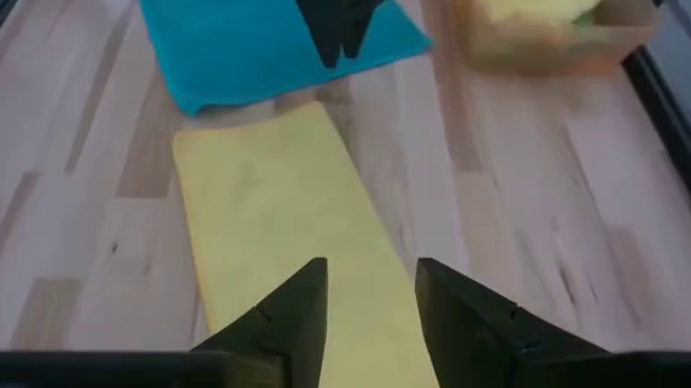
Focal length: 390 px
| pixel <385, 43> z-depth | 0.46 m |
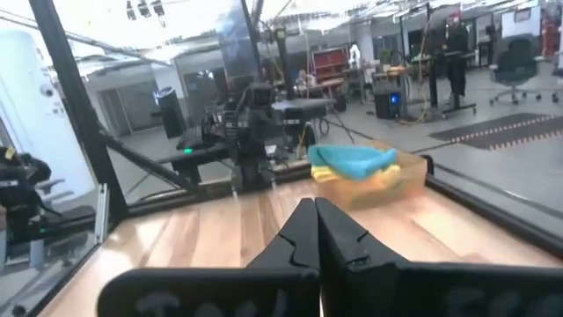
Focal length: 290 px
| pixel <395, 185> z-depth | 0.56 m |
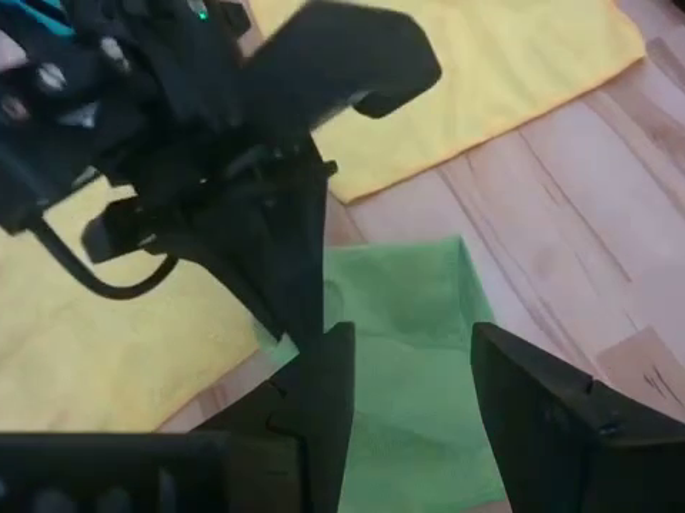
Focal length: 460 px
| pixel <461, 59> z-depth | 0.40 m |
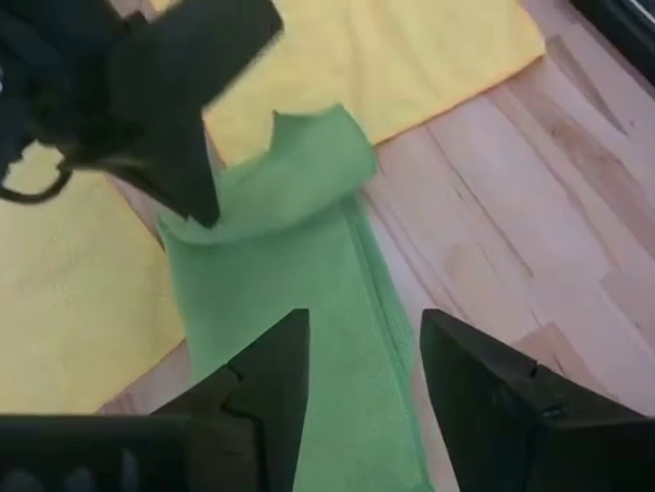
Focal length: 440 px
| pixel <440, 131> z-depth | 0.36 m |
